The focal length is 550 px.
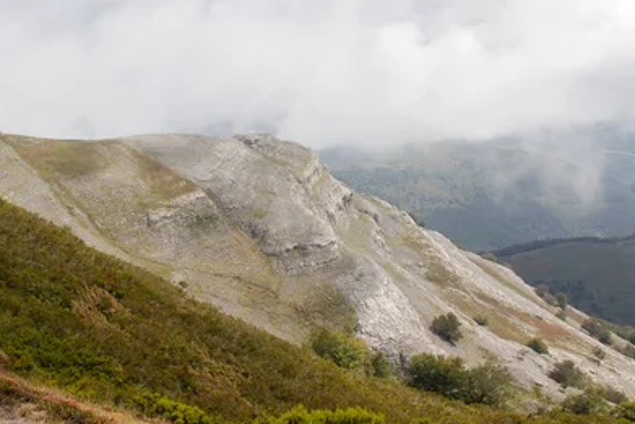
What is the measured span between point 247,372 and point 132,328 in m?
6.37

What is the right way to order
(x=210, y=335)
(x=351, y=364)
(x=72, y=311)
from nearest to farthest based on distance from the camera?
(x=72, y=311) < (x=210, y=335) < (x=351, y=364)

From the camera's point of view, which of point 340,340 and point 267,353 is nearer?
point 267,353

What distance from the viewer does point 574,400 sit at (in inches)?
2828

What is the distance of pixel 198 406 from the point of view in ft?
78.0

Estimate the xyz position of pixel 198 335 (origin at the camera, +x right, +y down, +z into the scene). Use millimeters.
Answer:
(-6563, 6860, 30322)

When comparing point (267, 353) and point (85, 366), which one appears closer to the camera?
point (85, 366)

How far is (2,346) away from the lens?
21.0m

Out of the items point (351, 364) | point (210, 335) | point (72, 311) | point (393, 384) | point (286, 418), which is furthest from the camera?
point (351, 364)

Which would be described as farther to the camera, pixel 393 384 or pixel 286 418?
pixel 393 384

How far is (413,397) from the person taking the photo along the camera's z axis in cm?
4277

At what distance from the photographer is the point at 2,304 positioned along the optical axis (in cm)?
2343

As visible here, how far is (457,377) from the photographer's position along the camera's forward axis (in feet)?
205

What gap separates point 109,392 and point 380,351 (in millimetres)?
62224

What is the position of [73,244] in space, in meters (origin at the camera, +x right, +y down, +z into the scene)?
(-15.23, 2.06, 34.31)

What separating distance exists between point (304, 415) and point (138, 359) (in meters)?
9.25

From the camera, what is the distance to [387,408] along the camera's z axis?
32.4 metres

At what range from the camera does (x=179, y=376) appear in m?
25.4

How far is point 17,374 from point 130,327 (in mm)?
7720

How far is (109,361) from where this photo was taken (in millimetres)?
23585

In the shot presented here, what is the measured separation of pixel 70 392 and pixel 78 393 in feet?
0.93

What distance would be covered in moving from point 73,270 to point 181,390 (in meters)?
10.1

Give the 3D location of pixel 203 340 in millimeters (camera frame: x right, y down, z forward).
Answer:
(-6235, 7064, 30039)
